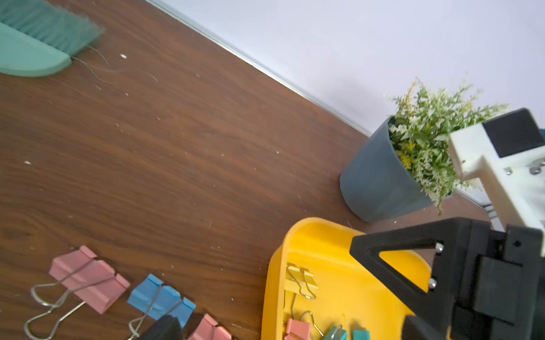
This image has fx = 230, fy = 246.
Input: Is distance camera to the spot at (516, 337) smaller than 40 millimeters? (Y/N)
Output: N
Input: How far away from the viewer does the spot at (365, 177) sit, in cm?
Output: 33.1 centimeters
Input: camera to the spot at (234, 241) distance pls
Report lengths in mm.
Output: 272 millimeters
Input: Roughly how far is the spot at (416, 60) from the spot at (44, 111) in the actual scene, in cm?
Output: 54.6 centimeters
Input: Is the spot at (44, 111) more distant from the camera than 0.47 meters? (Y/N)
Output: N
